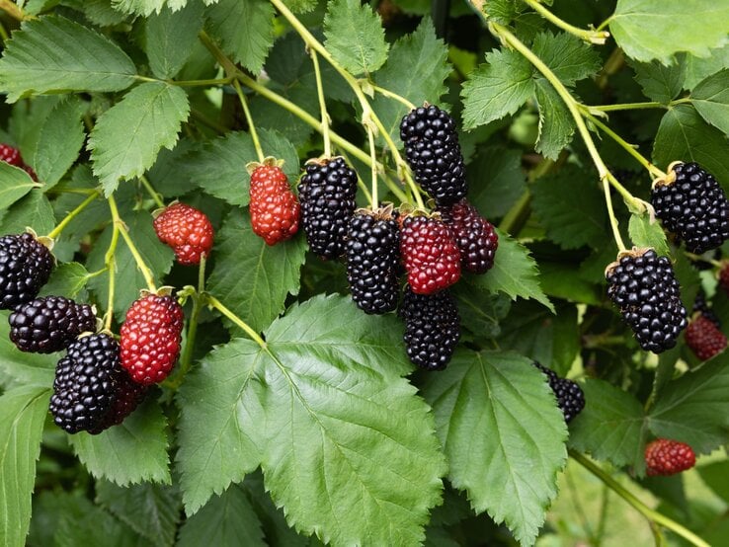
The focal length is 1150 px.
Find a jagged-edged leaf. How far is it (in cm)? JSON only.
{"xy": [136, 132], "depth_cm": 34.2}
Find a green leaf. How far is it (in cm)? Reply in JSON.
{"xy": [254, 271], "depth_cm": 35.9}
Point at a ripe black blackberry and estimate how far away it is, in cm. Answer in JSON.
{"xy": [373, 261], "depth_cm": 31.7}
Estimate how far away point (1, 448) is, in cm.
35.7
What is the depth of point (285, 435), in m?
0.349
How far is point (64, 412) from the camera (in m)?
0.317
